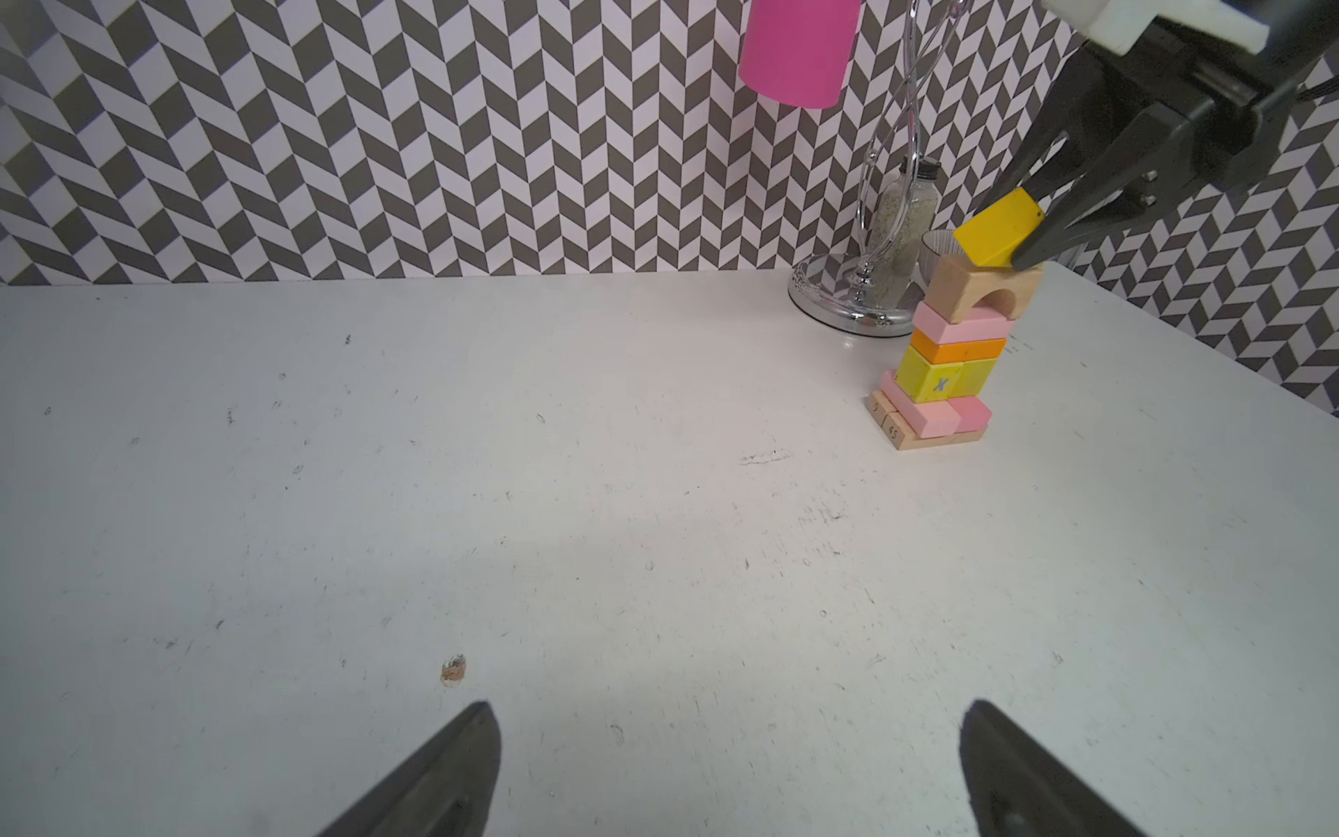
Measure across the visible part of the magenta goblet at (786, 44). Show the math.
Physical span ~ 8.0 cm
Edge pixels: (743, 35), (849, 58)
Span in the image = sqrt((849 - 743)**2 + (58 - 35)**2) = 108 px
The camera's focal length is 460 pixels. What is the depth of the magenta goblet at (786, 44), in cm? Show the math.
Depth = focal length * physical span / span in the image = 460 * 8.0 / 108 = 34.1 cm
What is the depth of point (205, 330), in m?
0.346
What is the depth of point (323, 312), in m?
0.382
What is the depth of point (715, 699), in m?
0.208
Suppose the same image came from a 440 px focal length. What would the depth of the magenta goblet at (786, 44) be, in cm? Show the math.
Depth = focal length * physical span / span in the image = 440 * 8.0 / 108 = 32.6 cm
